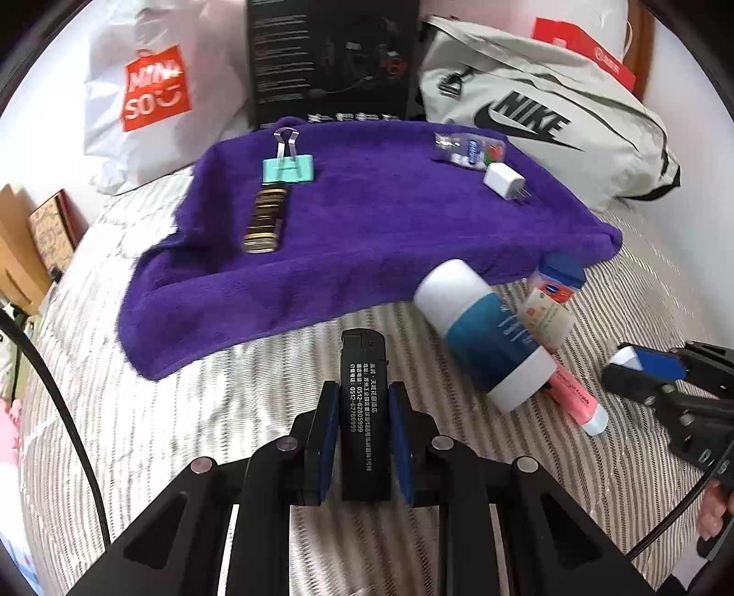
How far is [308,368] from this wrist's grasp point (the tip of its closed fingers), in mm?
29

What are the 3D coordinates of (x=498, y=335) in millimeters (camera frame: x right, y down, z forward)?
(59, 8, 113)

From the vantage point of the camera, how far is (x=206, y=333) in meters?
0.13

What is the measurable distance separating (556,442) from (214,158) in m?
0.34

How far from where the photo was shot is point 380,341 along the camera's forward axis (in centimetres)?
13.1

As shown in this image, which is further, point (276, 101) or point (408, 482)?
point (276, 101)

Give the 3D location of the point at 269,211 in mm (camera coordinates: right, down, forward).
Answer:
(-66, -76, 184)

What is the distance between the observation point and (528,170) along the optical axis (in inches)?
9.22

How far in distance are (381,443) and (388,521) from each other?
0.125ft

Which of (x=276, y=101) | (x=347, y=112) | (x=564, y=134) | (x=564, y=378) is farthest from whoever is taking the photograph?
(x=347, y=112)

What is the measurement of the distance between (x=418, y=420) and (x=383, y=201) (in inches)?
6.80

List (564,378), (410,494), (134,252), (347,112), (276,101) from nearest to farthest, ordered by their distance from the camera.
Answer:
(410,494) → (564,378) → (134,252) → (276,101) → (347,112)

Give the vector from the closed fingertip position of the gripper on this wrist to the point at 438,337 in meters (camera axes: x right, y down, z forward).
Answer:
(0.041, -0.024, 0.019)

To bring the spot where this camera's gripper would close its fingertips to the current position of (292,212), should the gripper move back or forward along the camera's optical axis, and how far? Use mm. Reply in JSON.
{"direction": "forward", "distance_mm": 67}

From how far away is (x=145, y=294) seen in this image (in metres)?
0.11

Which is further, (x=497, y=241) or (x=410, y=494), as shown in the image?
(x=497, y=241)

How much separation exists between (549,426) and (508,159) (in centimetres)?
28.3

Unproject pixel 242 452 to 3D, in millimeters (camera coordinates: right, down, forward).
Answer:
(-55, 62, 111)

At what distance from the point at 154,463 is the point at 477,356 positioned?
0.17m

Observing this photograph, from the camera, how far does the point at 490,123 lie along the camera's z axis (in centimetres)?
26.6

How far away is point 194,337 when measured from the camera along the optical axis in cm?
12.5

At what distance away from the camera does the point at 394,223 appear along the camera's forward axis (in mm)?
193

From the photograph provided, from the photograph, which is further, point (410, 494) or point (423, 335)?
point (423, 335)

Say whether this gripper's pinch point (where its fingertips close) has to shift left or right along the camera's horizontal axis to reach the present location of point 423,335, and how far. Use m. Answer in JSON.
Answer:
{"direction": "right", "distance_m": 0.033}

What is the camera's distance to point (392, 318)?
6.08 inches

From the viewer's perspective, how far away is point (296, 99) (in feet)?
0.90

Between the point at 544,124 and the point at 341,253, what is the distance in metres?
0.32
